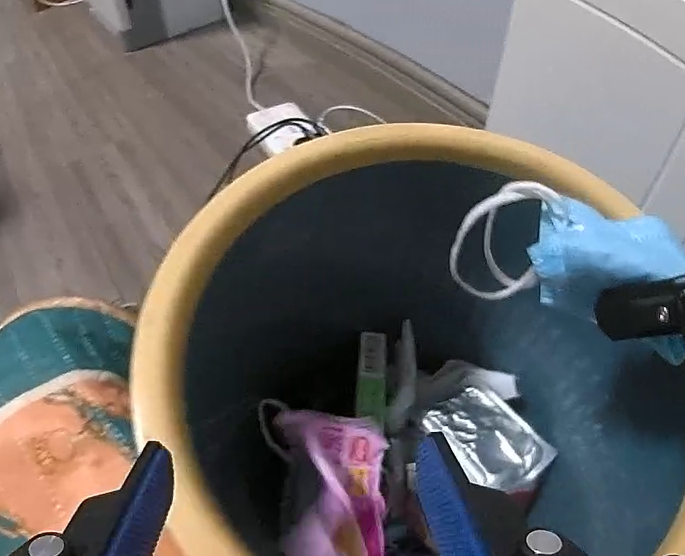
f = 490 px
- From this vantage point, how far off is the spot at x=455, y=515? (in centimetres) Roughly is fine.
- 9 centimetres
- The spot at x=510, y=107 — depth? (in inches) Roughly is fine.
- 16 inches
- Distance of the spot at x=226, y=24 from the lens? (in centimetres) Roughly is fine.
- 95 centimetres
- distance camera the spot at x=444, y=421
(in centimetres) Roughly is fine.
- 33 centimetres
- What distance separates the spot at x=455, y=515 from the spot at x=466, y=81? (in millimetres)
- 645 millimetres
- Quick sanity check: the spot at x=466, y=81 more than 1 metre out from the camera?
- Nope
